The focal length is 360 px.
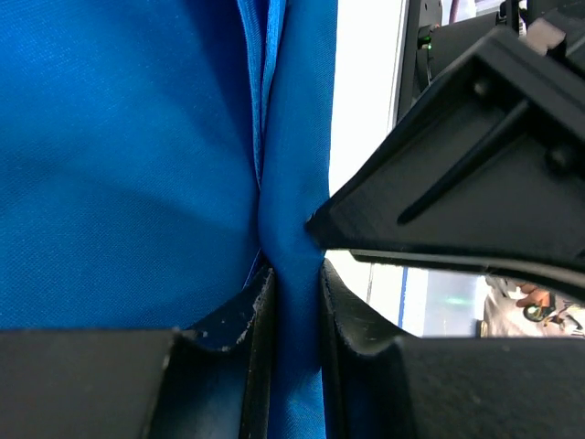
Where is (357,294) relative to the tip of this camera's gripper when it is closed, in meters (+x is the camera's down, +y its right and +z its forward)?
(0.028, 0.040, 0.079)

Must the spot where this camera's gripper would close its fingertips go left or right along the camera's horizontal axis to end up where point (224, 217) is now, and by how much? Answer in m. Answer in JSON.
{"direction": "left", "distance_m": 0.025}

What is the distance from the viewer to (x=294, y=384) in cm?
12.8

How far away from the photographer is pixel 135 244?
10.2 cm

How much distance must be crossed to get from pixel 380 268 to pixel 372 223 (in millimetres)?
144

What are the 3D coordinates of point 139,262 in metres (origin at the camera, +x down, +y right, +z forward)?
(0.012, -0.046, 0.104)

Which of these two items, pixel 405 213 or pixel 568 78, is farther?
pixel 405 213

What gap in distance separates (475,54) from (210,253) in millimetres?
103

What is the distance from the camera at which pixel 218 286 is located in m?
0.13

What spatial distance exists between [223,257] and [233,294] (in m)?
0.01

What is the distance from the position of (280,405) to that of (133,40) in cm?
12.7

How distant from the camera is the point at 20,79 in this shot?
0.08 meters

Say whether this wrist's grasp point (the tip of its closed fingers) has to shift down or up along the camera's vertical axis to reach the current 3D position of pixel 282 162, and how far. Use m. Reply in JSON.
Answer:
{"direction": "up", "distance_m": 0.041}

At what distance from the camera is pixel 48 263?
84 millimetres

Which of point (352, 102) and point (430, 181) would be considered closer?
point (430, 181)

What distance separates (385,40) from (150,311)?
0.25 metres

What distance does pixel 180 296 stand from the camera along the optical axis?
115mm

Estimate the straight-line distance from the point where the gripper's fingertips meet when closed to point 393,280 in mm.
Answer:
150

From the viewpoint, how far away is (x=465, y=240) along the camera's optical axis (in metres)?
0.10

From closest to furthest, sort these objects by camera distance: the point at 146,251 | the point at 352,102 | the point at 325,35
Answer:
the point at 146,251 → the point at 325,35 → the point at 352,102

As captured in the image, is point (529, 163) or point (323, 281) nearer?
point (529, 163)

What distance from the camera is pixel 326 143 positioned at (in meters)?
0.15

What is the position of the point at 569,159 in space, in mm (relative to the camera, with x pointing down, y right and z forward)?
(-16, 71, 93)

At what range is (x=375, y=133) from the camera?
0.816 feet

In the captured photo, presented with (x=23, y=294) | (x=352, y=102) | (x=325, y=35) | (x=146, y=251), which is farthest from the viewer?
(x=352, y=102)

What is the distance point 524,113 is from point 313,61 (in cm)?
8.2

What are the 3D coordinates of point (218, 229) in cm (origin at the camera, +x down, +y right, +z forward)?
(0.3, -2.8, 12.8)
